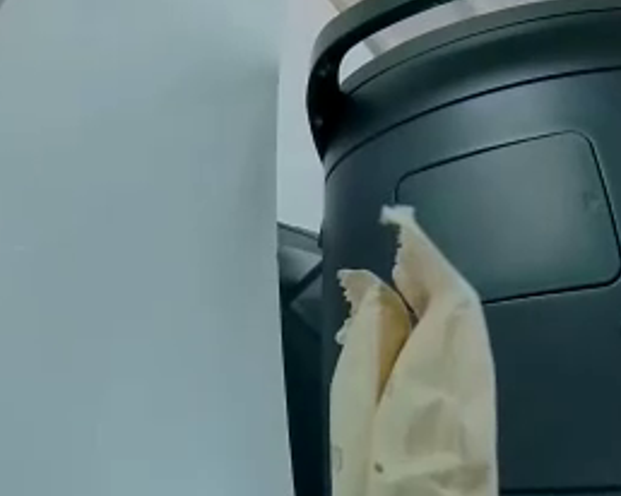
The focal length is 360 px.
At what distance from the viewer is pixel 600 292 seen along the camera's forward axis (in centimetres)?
19.2

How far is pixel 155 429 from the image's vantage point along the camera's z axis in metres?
0.195

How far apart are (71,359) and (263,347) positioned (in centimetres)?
13.1

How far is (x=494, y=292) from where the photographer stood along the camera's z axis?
0.234 metres

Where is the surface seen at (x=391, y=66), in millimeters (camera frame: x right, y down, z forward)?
(75, -190, 381)

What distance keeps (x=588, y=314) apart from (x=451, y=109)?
208 millimetres

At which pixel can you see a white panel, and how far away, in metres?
(104, 297), 0.209 metres

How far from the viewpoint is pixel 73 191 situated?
0.219 meters

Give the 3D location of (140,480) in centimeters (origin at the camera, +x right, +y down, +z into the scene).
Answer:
(-10.5, 12.3, 17.6)

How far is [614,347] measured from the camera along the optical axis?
0.174 meters

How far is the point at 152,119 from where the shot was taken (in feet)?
0.901

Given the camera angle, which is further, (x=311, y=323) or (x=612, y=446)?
(x=311, y=323)

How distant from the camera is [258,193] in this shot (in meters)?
0.320

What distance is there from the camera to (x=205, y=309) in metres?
0.250

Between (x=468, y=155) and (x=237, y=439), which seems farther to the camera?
(x=468, y=155)

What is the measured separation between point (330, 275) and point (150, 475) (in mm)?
227

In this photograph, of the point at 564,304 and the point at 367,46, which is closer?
the point at 564,304

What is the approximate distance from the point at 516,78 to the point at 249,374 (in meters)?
0.323
